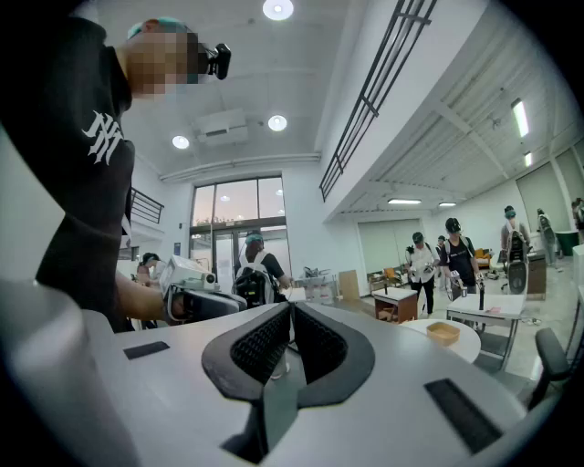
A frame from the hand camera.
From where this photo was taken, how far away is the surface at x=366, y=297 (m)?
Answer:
approximately 3.80 m
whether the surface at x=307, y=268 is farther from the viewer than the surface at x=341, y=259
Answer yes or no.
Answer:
no
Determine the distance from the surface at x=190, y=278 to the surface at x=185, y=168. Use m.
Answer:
approximately 5.75 m
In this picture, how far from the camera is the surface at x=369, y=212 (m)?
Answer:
approximately 4.58 m
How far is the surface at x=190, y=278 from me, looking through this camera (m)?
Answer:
approximately 0.21 m
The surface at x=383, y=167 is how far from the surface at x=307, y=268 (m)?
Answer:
approximately 2.81 m
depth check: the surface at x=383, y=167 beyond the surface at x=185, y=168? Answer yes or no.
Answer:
no
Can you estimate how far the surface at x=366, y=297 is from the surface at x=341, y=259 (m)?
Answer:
approximately 1.45 m
